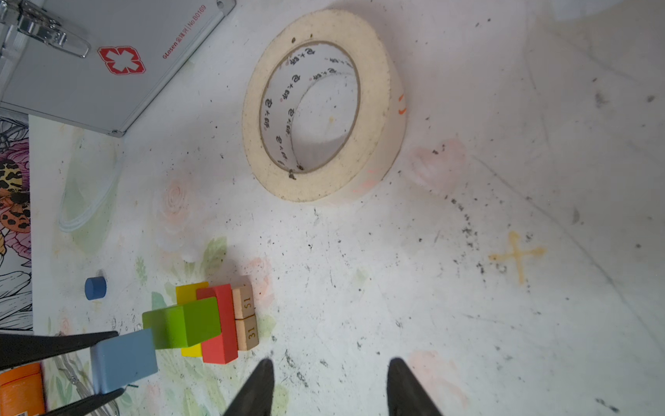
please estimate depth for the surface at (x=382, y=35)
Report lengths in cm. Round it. It's 19 cm away.
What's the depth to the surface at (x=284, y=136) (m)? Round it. 0.22 m or so.
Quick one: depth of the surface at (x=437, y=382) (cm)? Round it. Approximately 16 cm.
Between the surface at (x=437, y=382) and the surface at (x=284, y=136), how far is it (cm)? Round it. It comes to 20 cm.
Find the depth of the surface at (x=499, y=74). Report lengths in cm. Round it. Somewhere near 16 cm.
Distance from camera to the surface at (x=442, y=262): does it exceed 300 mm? No.
